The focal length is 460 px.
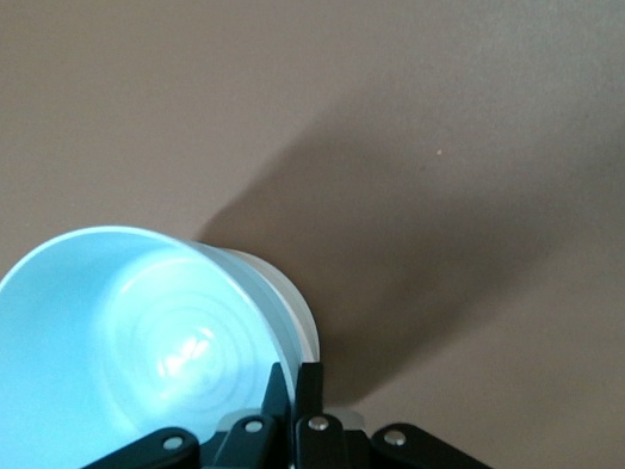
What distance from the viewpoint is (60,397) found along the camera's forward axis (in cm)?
17.7

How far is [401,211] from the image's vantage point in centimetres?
21.2

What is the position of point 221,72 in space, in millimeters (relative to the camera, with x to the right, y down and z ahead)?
(-45, -80, 227)

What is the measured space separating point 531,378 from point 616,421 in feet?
0.128

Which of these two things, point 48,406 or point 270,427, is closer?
point 270,427

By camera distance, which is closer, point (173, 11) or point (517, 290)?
point (517, 290)

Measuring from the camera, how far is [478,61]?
19.0 cm

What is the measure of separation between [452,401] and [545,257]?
82 mm

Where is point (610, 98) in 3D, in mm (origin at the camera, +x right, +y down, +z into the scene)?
(119, -54, 177)

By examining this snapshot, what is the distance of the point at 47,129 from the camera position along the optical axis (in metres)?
0.258

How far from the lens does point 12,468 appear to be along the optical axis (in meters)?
0.156

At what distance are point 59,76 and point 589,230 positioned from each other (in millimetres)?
274

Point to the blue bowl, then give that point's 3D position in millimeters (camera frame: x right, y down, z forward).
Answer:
(123, 362), at (-79, 53, 197)

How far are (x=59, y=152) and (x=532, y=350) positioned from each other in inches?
10.44

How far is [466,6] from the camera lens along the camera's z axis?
0.613 ft

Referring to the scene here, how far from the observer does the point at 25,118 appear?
0.858 feet

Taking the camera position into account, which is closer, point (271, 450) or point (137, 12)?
point (271, 450)

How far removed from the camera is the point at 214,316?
19.5 centimetres
